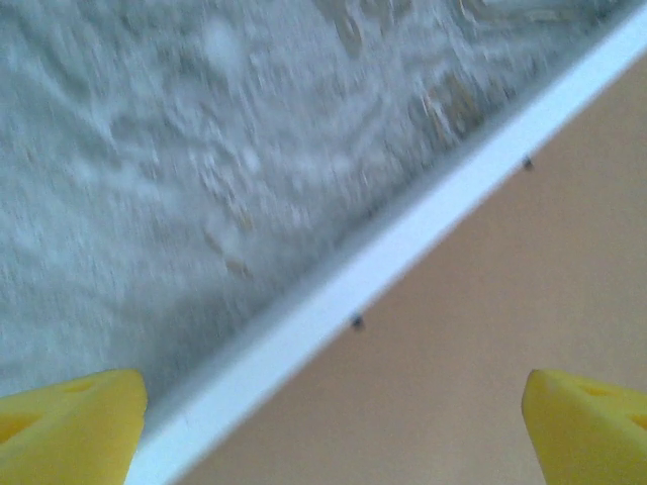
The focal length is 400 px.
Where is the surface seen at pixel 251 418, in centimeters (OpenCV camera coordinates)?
(-3.4, 7.7, 17.4)

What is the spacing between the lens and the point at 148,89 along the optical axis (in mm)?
152

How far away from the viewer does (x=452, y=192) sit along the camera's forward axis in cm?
17.4

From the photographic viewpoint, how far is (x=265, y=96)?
0.166 meters

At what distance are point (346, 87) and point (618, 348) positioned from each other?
0.231 m

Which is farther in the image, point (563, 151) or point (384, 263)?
point (563, 151)

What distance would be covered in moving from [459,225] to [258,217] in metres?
0.102

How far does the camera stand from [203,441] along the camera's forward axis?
0.143 m

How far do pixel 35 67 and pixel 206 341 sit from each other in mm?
119

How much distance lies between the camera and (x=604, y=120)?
0.230 metres

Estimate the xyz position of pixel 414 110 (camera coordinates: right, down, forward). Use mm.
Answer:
(41, -63, 189)

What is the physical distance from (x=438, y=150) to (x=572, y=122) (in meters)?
0.091

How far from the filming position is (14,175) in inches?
5.51

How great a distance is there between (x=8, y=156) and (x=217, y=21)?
0.092 meters

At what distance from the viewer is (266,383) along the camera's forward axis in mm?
152

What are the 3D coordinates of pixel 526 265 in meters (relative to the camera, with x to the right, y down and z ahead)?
(0.109, 0.012, 0.218)

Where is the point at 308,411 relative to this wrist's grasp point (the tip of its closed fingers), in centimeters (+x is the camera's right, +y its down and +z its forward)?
(-1.0, 4.3, 8.9)

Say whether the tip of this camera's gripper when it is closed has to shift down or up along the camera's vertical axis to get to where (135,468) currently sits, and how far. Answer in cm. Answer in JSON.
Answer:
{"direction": "down", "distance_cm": 4.3}

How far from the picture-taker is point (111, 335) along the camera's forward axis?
154 mm

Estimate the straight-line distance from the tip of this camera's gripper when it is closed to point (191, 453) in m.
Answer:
0.081

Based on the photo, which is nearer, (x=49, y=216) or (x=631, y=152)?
(x=49, y=216)

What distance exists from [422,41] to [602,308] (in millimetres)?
190

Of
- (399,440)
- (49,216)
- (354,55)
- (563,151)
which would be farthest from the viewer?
(563,151)

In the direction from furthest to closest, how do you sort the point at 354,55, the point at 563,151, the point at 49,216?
the point at 563,151
the point at 354,55
the point at 49,216

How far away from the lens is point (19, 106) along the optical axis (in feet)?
0.457

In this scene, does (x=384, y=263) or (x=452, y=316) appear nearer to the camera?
(x=384, y=263)

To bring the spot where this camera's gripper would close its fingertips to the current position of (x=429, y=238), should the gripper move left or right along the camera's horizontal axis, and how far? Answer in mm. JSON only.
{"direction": "right", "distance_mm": 42}
